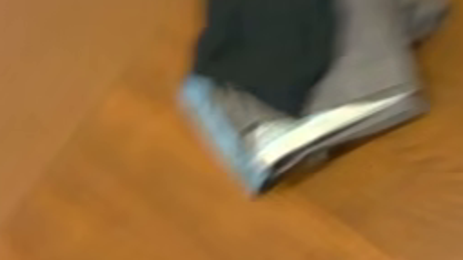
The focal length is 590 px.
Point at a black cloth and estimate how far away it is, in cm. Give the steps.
Position in the image: (267, 35)
Edge pixels: (207, 10), (335, 30)
Apparent size = sqrt((335 - 207)^2 + (30 - 10)^2) = 130 px
Actual size ≈ 15.6 cm
Depth = focal length * actual size / apparent size = 590 * 15.6 / 130 = 70.8 cm
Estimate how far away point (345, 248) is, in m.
0.629
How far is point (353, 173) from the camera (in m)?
0.671
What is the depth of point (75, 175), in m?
0.869
